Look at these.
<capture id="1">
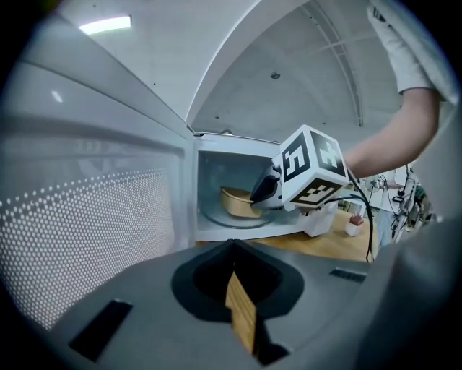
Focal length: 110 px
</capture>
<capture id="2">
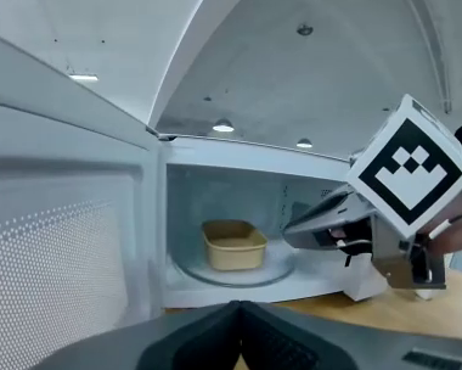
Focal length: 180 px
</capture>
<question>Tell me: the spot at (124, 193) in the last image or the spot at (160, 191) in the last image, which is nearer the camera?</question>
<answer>spot at (124, 193) in the last image</answer>
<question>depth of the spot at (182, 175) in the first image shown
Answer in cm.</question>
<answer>15.6</answer>
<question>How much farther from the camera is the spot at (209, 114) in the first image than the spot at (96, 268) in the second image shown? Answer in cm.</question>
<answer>391.0</answer>
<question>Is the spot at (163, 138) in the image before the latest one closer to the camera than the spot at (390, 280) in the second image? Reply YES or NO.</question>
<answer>YES</answer>
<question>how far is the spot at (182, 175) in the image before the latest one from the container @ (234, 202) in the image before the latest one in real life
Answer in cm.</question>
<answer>14.4</answer>
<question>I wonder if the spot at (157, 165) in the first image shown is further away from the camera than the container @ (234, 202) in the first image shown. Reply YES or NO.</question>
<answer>NO</answer>
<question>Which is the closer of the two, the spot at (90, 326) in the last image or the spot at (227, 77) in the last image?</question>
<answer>spot at (90, 326) in the last image</answer>
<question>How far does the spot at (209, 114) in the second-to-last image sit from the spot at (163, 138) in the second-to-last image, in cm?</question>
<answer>494.8</answer>
